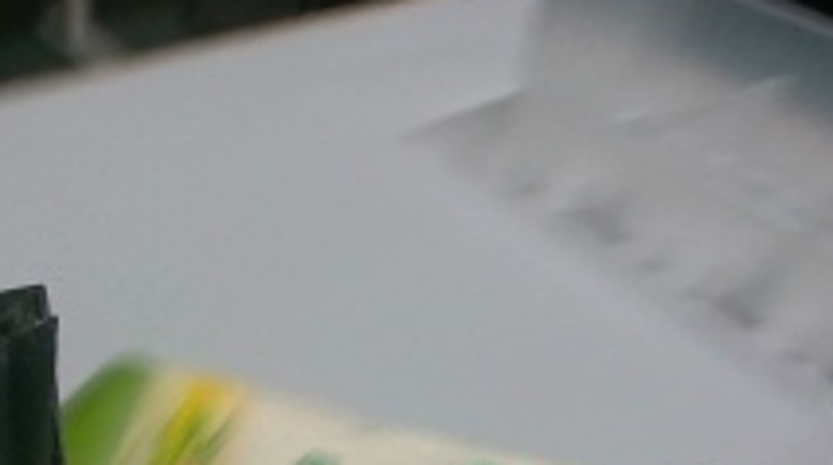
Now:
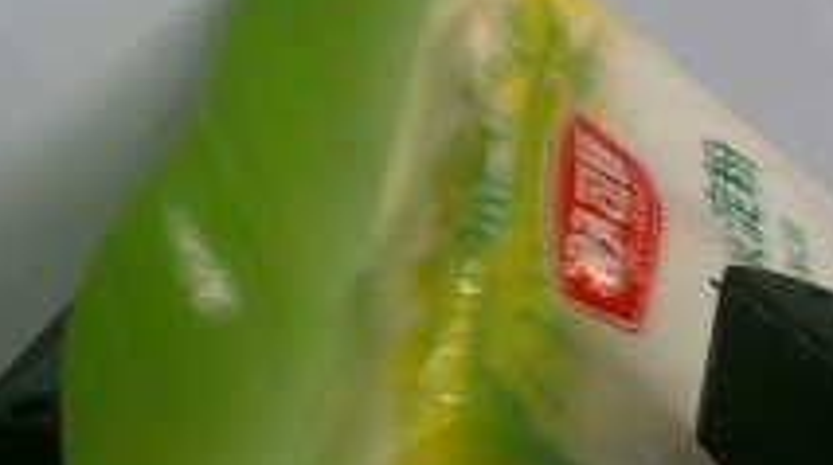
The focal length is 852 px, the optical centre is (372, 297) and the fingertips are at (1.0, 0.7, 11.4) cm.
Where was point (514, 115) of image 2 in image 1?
out of view
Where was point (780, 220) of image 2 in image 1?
out of view
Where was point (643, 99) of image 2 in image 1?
[253, 450]
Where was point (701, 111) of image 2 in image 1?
[306, 436]
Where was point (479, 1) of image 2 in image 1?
[148, 427]
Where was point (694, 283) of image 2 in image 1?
out of view
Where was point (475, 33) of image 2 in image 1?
[138, 452]
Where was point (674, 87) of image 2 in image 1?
[287, 428]
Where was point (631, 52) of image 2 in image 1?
[260, 416]
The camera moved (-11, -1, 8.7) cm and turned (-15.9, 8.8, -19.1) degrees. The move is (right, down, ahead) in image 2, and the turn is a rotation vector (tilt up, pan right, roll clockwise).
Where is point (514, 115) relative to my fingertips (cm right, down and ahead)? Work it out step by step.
In image 1: out of view, so can't triangulate
Estimated depth ≈ 10.1 cm
Right of the camera = (x - centre x) × depth / focal length = (514 - 372) × 10.1 / 852 = 1.7 cm
Down from the camera = (y - centre y) × depth / focal length = (115 - 297) × 10.1 / 852 = -2.2 cm
From the fingertips = (right, down, depth) - fingertips = (1.7, -2.2, 10.1) - (1.0, 0.7, 11.4) = (0.7, -2.9, -1.3) cm
Would closing now pinch that exact spot? no
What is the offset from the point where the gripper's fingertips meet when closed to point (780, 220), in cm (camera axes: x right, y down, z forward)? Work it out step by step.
In image 1: out of view, so can't triangulate
Estimated depth ≈ 13.8 cm
Right of the camera = (x - centre x) × depth / focal length = (780 - 372) × 13.8 / 852 = 6.6 cm
Down from the camera = (y - centre y) × depth / focal length = (220 - 297) × 13.8 / 852 = -1.2 cm
From the fingertips = (right, down, depth) - fingertips = (6.6, -1.2, 13.8) - (1.0, 0.7, 11.4) = (5.6, -1.9, 2.4) cm
Would closing now pinch that exact spot? no
